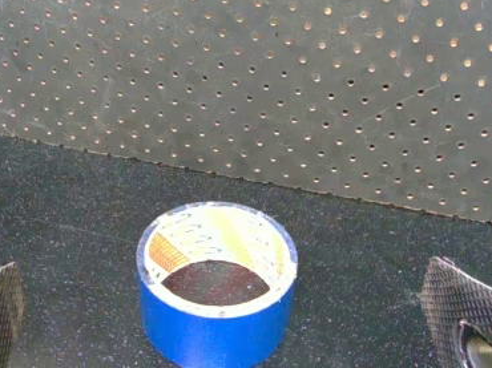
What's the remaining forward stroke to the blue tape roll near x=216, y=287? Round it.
The blue tape roll near x=216, y=287 is 0.13 meters ahead.
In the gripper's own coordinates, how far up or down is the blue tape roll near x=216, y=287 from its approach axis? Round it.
Go 0.15 meters down.
